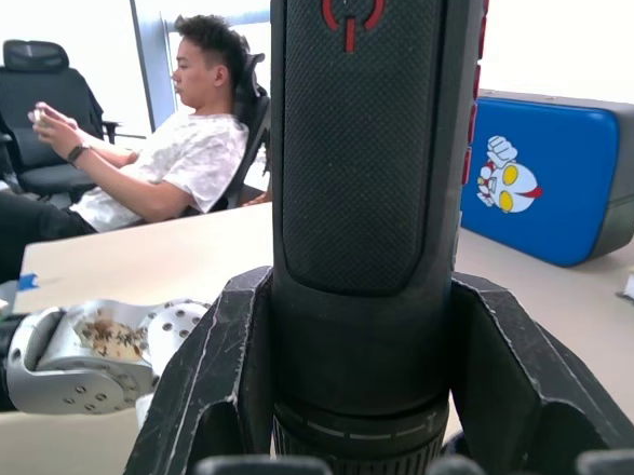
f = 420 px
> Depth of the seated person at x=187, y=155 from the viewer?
About 123.3 cm.
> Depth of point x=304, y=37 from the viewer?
About 6.1 cm.
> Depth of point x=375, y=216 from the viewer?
About 6.5 cm.
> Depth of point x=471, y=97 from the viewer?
About 6.4 cm.
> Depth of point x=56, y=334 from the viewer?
About 23.5 cm.
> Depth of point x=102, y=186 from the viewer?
About 116.5 cm.
